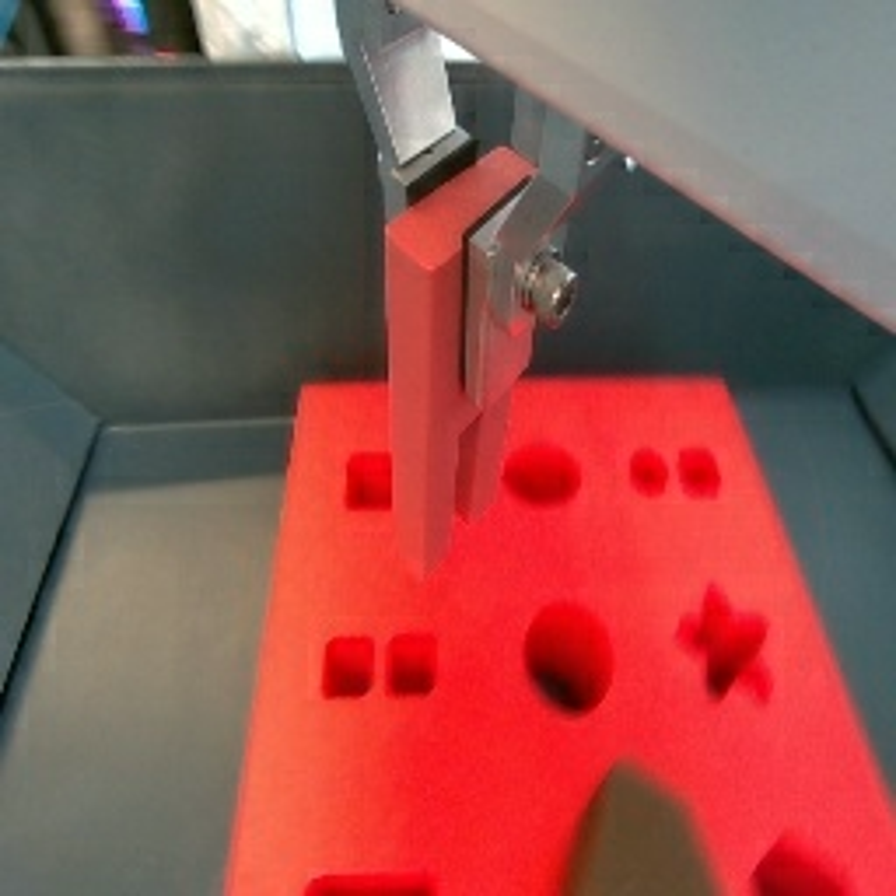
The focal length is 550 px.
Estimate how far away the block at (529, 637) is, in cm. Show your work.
Real size ~ 23.0 cm
Edges: (264, 637), (824, 637)
Size in the image = 824 - 264 = 560 px
Depth = focal length * real size / size in the image = 550 * 23.0 / 560 = 22.6 cm
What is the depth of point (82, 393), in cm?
32.6
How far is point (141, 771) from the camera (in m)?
0.239
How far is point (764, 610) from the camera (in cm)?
23.0
